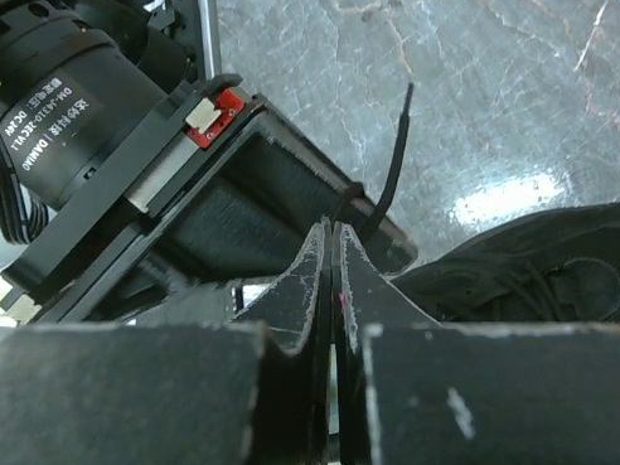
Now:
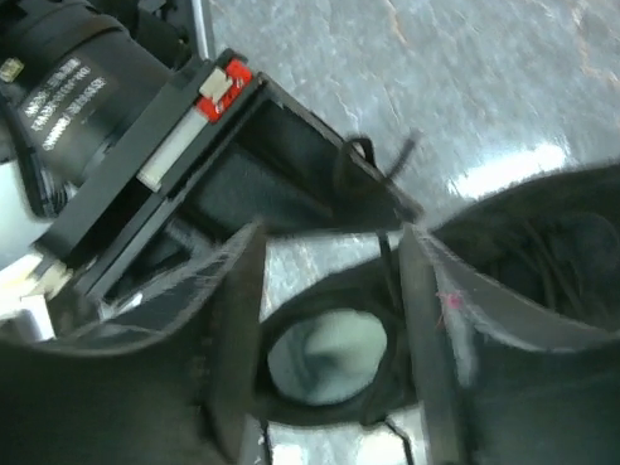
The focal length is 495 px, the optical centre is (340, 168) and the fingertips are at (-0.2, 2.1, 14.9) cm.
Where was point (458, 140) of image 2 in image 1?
[460, 173]
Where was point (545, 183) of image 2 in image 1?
[546, 221]
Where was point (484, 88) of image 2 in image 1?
[489, 123]
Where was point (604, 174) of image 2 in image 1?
[605, 215]
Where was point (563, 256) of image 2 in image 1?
[566, 298]
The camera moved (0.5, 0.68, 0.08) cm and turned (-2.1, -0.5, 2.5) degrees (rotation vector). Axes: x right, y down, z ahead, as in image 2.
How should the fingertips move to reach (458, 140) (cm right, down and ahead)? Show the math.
In image 1: (460, 173)
Lens distortion: small
Corrected for the turn = (460, 173) rotated by (2.1, 0.5, -2.5) degrees = (464, 150)
Disparity in y = 150 − 140 = 10 px
Pixels from centre = 150 − 168 = -18 px
Depth = (focal length × move down − pixels from centre × move ahead) ÷ disparity = (495 × 0.68 − (-18) × 0.08) ÷ 10 = (336.6 − (-1.44)) ÷ 10 = 338.04 ÷ 10 = 33.8 cm
Right of the camera = (x − centre x) × depth ÷ focal length = (458 − 340) × 33.8 ÷ 495 = 8.1 cm
Down from the camera = (y − centre y) × depth ÷ focal length = (140 − 168) × 33.8 ÷ 495 = -1.9 cm
Offset = (right, down, depth) − fingertips = (8.1, -1.9, 33.8) − (-0.2, 2.1, 14.9) = (8.3, -4.0, 18.9) cm
Between the fingers? no
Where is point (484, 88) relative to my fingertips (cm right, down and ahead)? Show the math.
In image 1: (489, 123)
Lens distortion: small
Corrected for the turn = (489, 123) rotated by (2.1, 0.5, -2.5) degrees = (492, 98)
Disparity in y = 98 − 88 = 10 px
Pixels from centre = 98 − 168 = -70 px
Depth = (focal length × move down − pixels from centre × move ahead) ÷ disparity = (495 × 0.68 − (-70) × 0.08) ÷ 10 = (336.6 − (-5.6)) ÷ 10 = 342.2 ÷ 10 = 34.2 cm
Right of the camera = (x − centre x) × depth ÷ focal length = (484 − 340) × 34.2 ÷ 495 = 9.9 cm
Down from the camera = (y − centre y) × depth ÷ focal length = (88 − 168) × 34.2 ÷ 495 = -5.5 cm
Offset = (right, down, depth) − fingertips = (9.9, -5.5, 34.2) − (-0.2, 2.1, 14.9) = (10.1, -7.6, 19.3) cm
Between the fingers? no
